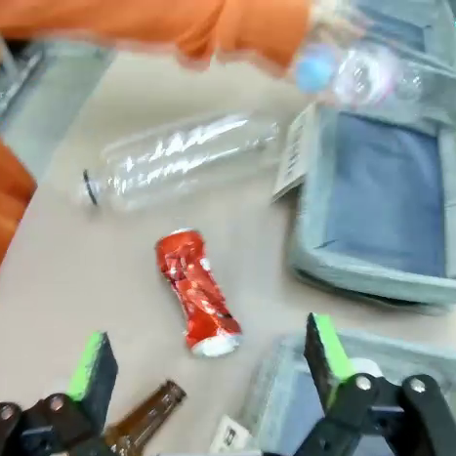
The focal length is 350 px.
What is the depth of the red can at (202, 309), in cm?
34.2
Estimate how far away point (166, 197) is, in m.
0.42
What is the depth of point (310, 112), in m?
0.37
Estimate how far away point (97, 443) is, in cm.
7.8
